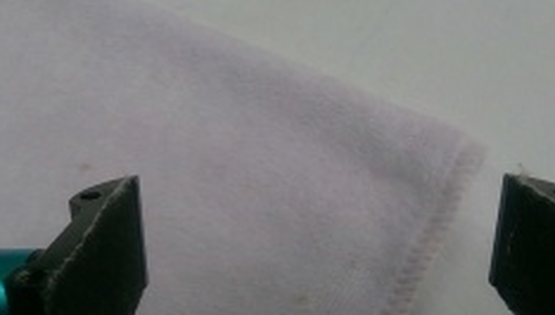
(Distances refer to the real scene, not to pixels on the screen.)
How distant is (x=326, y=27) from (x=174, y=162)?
0.072m

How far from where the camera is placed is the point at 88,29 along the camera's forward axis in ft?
0.607

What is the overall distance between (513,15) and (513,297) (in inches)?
4.57

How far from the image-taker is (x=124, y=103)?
164mm

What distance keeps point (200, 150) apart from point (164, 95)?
26mm

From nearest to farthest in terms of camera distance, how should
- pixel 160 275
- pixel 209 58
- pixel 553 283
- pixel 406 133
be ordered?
pixel 553 283 < pixel 160 275 < pixel 406 133 < pixel 209 58

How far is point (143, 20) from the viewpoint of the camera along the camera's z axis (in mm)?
186

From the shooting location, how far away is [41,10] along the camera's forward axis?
0.633 ft

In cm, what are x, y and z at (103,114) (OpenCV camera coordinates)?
(-5.5, -1.3, 16.2)

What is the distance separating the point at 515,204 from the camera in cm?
9.3

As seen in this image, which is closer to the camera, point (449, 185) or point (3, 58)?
point (449, 185)

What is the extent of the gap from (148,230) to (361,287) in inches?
2.28

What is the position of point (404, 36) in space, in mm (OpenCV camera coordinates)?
(42, -40, 175)

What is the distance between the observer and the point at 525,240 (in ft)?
0.295

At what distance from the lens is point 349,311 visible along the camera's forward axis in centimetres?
12.2

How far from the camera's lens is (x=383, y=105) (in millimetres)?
158

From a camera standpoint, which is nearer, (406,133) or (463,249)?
(463,249)

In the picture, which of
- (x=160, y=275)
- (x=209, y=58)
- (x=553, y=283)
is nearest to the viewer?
(x=553, y=283)

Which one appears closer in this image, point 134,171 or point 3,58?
point 134,171

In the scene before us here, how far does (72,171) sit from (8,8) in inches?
3.39

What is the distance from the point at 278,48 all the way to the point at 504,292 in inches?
4.07

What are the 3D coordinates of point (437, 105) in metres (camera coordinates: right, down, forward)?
(0.048, -0.015, 0.157)

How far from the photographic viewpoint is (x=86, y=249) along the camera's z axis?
0.075m
